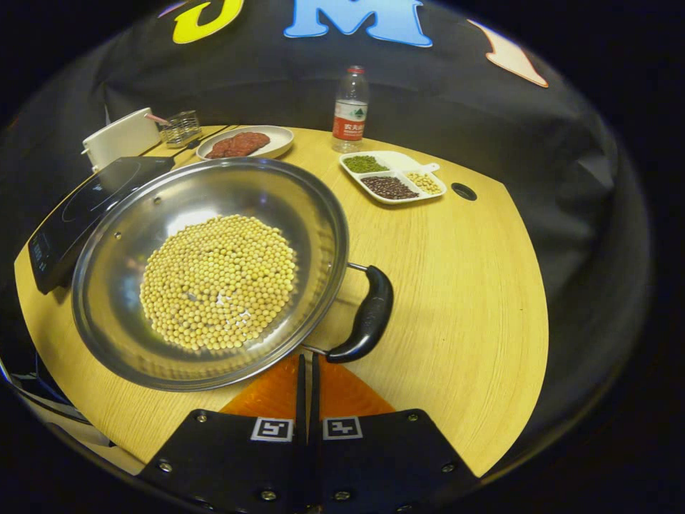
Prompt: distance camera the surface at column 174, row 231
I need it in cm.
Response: about 21.7 cm

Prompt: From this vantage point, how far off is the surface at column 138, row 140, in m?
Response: about 0.360 m

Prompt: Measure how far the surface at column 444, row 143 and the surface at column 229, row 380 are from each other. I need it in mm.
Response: about 586 mm

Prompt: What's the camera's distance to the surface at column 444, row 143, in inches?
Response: about 17.1 in

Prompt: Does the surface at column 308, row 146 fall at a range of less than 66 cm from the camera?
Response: yes

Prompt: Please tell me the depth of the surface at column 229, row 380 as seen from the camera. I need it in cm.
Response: about 9.6 cm

